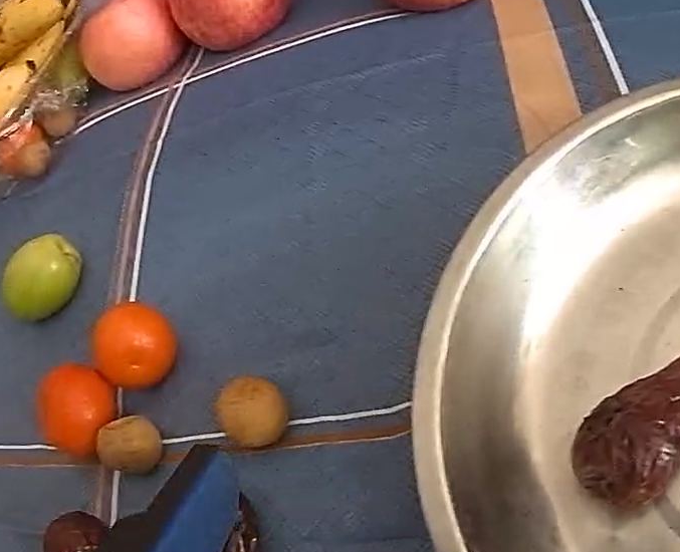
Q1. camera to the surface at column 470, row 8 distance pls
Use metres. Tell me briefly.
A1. The estimated depth of the surface at column 470, row 8 from the camera is 0.301 m.

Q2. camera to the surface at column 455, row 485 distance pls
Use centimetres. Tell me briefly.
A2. The z-distance from the camera to the surface at column 455, row 485 is 16.0 cm.

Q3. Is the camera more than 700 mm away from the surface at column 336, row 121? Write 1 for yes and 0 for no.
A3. 0

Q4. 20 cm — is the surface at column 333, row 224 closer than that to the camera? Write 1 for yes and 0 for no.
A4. 0

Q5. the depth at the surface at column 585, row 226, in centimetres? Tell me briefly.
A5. The surface at column 585, row 226 is at a depth of 20.3 cm.

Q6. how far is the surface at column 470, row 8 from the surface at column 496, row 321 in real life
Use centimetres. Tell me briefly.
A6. Straight-line distance, the surface at column 496, row 321 to the surface at column 470, row 8: 19.2 cm.

